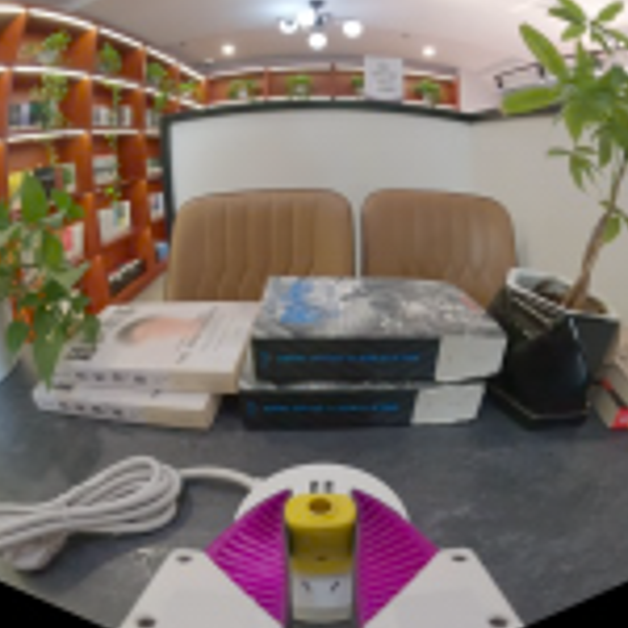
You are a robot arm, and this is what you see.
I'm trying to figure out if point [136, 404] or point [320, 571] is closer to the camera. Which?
point [320, 571]
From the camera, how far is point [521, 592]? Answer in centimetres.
14.3
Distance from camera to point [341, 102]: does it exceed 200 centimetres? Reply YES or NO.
NO.
